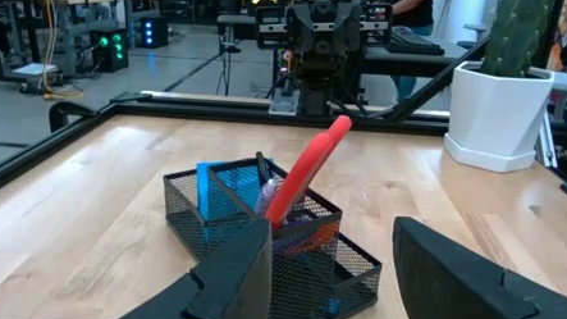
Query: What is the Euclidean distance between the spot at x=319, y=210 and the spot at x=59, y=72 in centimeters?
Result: That's roughly 465.3 cm.
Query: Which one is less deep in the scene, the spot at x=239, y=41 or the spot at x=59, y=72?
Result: Looks like the spot at x=239, y=41.
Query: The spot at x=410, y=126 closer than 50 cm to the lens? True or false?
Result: False.
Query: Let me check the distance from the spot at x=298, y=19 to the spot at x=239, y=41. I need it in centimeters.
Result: That's roughly 74.3 cm.
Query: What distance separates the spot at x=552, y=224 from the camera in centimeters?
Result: About 46.0 cm.
